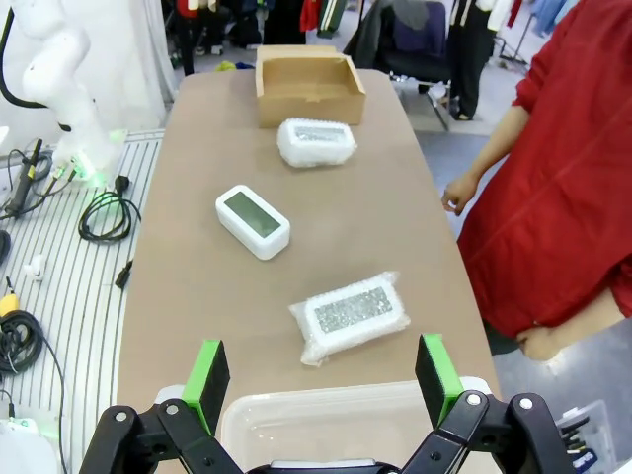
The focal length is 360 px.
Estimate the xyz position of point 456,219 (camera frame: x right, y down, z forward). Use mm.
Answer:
(778, -140, 1887)

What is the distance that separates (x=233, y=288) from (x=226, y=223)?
116 millimetres

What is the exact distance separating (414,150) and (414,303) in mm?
385

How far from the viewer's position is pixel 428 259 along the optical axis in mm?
627

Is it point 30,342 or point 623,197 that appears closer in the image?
point 623,197

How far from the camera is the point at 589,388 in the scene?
137.3 cm

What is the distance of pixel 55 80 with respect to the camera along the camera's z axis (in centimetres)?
55.9

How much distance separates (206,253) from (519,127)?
0.712 m

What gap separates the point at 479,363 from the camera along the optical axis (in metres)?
0.519

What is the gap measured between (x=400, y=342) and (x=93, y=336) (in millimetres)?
601

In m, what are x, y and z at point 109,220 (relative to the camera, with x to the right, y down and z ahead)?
(-0.512, -0.060, 0.787)

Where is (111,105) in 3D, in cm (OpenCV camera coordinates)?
(-118.7, -80.9, 173.4)

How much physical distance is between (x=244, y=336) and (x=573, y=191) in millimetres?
576

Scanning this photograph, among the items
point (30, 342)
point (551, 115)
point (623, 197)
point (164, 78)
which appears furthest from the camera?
point (164, 78)

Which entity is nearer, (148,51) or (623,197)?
(623,197)

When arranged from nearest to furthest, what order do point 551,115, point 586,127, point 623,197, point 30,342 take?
1. point 623,197
2. point 586,127
3. point 551,115
4. point 30,342

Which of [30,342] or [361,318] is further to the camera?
[30,342]

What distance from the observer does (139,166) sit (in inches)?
34.96

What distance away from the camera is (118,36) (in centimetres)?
141.3

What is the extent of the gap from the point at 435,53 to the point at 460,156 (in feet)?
2.445

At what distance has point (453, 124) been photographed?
2.345 m

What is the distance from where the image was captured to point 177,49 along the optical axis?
2.367 meters

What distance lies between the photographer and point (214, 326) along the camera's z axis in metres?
0.532
